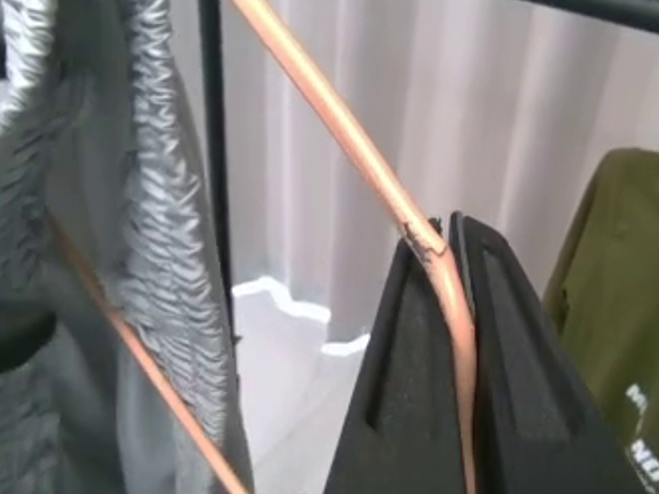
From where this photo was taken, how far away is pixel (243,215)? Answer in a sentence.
The camera is 182 cm from pixel (243,215).

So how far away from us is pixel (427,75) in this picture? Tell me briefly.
Approximately 131 cm.

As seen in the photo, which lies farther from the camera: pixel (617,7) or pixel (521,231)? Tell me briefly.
pixel (521,231)

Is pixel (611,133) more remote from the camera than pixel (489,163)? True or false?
false

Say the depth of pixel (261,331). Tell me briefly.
Around 180 cm.

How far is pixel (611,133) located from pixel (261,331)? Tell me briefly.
Looks like 106 cm.

